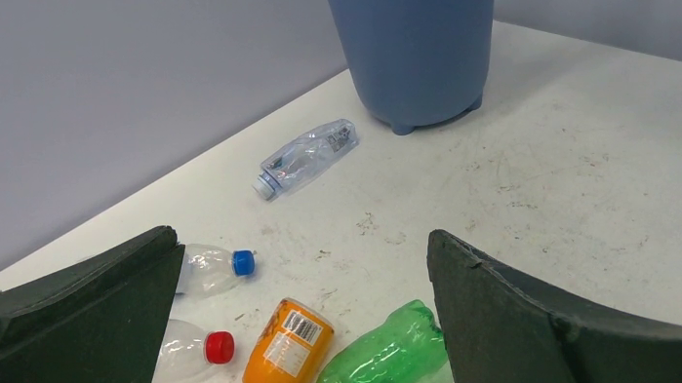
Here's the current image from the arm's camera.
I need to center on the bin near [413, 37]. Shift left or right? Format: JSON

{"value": "right"}

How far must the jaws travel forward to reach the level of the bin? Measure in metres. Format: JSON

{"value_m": 0.393}

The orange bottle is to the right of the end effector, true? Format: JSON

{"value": false}

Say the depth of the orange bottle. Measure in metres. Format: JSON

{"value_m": 0.382}

